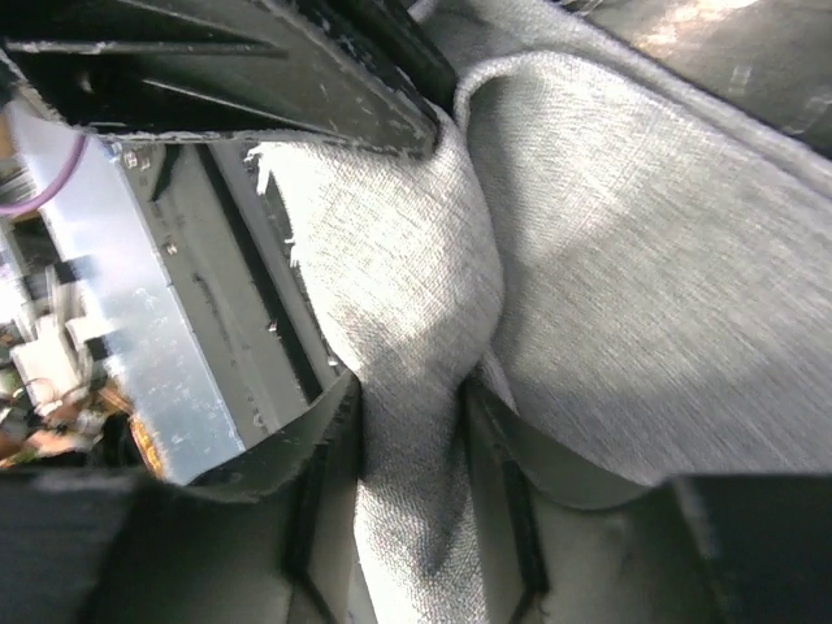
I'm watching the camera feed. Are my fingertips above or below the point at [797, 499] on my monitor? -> above
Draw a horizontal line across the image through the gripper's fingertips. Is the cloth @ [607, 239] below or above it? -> above
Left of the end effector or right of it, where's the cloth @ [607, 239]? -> right
